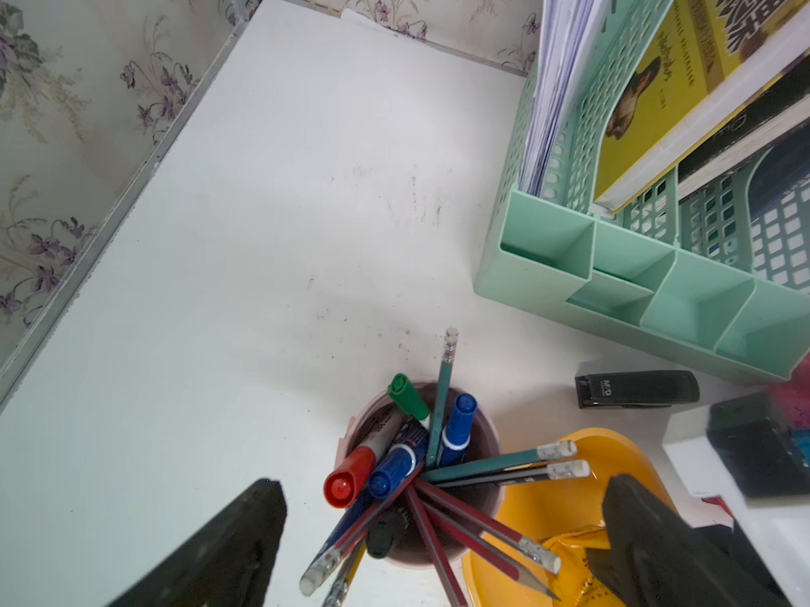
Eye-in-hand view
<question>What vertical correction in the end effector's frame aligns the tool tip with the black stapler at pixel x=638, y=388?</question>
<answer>Down: 12.8 cm</answer>
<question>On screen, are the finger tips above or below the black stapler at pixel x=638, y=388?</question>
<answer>Below</answer>
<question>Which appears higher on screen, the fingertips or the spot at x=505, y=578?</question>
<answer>The fingertips</answer>
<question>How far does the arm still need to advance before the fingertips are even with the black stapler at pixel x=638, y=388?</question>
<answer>19.0 cm</answer>
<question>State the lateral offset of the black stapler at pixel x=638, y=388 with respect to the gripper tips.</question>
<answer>Right: 18.1 cm</answer>
